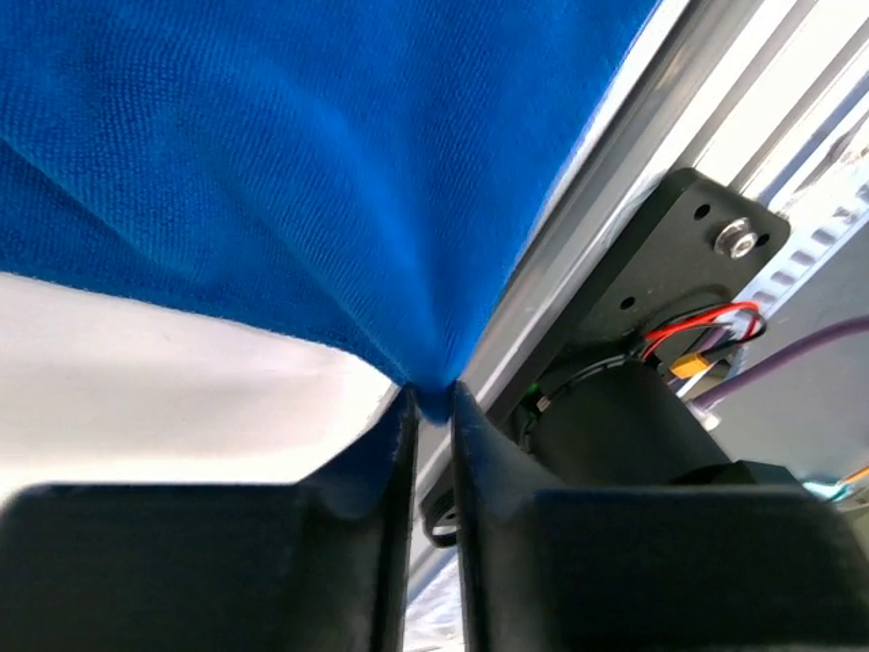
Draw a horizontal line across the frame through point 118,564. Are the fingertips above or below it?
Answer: Above
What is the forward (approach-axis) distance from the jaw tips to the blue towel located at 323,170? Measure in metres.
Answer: 0.03 metres
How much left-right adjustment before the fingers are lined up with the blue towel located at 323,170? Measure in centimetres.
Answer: Left 3 centimetres
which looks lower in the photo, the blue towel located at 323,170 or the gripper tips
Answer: The gripper tips
